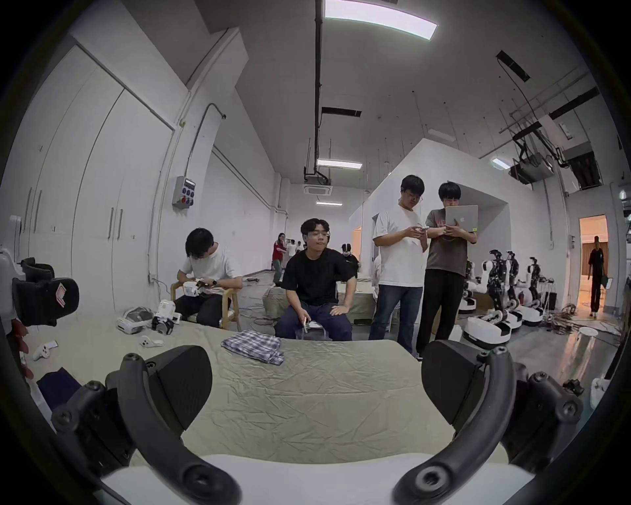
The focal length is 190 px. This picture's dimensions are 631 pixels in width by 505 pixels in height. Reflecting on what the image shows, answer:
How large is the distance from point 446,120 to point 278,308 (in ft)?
22.70

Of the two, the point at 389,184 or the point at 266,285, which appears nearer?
the point at 389,184

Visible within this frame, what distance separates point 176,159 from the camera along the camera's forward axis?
1.75 meters

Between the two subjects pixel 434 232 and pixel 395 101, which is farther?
pixel 395 101

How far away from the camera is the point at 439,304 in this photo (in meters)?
1.45

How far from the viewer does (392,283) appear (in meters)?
1.37

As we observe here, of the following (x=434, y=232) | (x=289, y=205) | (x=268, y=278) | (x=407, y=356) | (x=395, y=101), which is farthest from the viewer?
(x=289, y=205)

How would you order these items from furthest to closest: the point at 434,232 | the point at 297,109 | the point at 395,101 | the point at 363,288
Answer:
the point at 297,109
the point at 395,101
the point at 363,288
the point at 434,232

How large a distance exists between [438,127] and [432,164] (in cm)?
394.4

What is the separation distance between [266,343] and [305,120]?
649.9 centimetres

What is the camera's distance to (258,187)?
7.08 meters

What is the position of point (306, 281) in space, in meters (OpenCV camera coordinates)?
(-0.067, 0.224, 1.438)

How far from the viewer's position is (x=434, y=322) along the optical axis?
2.15 metres

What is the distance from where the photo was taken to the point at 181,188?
1.85m

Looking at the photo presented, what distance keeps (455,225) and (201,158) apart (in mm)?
3306

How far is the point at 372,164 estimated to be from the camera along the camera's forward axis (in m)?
7.88

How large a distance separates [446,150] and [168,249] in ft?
15.01

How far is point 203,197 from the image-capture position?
3.62 metres

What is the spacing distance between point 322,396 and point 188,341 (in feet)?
2.50

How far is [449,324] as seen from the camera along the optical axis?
4.514ft

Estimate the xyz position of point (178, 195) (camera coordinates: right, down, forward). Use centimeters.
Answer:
(-169.6, -71.7, 184.7)

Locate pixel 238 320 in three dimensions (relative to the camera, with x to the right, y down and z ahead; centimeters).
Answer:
(-69.3, 60.4, 151.8)

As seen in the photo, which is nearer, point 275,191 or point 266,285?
point 266,285
